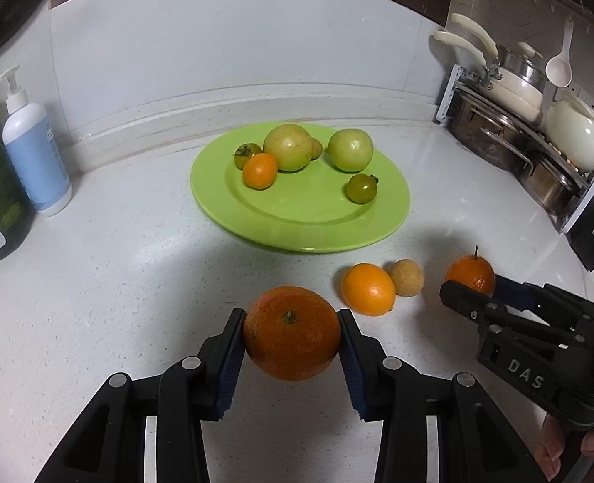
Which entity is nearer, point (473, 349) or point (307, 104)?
point (473, 349)

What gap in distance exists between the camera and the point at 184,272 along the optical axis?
0.176 metres

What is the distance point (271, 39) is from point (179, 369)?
14.81 inches

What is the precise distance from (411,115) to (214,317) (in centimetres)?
55.2

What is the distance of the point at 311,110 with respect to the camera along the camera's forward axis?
0.372 meters

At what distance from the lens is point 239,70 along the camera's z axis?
0.942ft

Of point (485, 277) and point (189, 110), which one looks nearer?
point (485, 277)

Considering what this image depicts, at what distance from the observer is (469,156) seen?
419 mm

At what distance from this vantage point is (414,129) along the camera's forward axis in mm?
446

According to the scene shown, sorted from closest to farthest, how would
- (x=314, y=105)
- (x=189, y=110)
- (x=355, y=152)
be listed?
(x=355, y=152) < (x=189, y=110) < (x=314, y=105)

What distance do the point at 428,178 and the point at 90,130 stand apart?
0.464 meters

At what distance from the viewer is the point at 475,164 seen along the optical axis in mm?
398

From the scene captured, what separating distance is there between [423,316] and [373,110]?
0.400m

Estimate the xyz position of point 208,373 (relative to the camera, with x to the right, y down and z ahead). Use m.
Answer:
(-0.028, 0.041, 0.069)

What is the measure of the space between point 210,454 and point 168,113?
0.358 meters

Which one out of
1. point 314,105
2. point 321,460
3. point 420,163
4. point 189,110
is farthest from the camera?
point 314,105

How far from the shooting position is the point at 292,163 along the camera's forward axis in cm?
24.5

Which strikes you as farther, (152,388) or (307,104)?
(307,104)

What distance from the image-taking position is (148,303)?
15.4cm

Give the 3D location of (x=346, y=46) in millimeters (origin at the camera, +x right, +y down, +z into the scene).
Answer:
(81, -314, 317)

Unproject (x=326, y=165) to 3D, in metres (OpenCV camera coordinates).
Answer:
(0.033, -0.086, 0.282)

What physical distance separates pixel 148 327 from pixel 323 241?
0.457 feet

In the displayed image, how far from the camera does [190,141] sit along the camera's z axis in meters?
0.308
